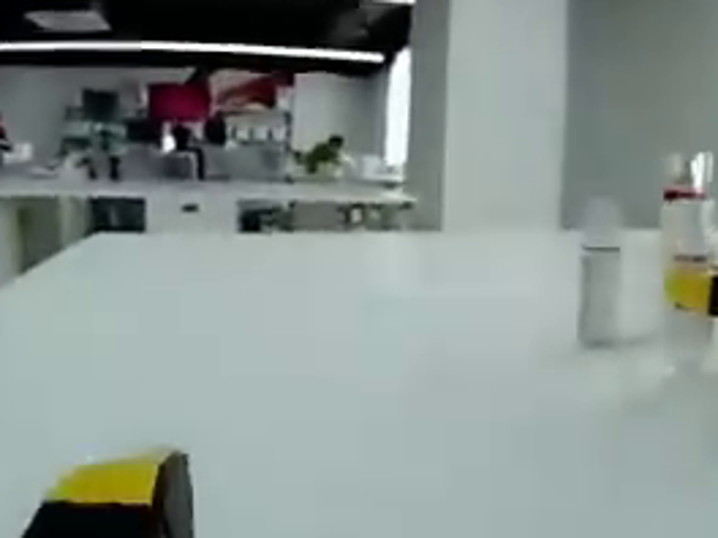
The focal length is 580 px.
(1) Which one is less deep in the scene, pixel (692, 365) or pixel (197, 243)?
Solution: pixel (692, 365)
(2) Work out how far pixel (659, 66) is from the camera's viewpoint.
Solution: 295.4 cm
(3) Of the two, pixel (121, 316) and pixel (371, 533), which is closest to the camera?
Solution: pixel (371, 533)
(4) Find the distance between pixel (96, 28) and the camera.
Solution: 503.8 cm
(5) What's the distance from my viewpoint to pixel (632, 248)?
Solution: 96.6 cm
